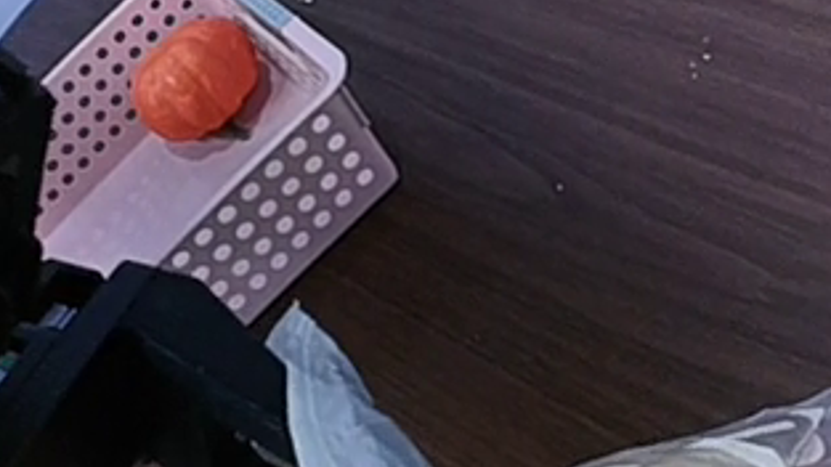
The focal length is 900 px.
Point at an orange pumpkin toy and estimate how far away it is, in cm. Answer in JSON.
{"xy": [192, 88], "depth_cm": 49.3}
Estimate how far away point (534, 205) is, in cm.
42.5
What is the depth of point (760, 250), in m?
0.370
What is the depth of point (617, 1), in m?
0.465
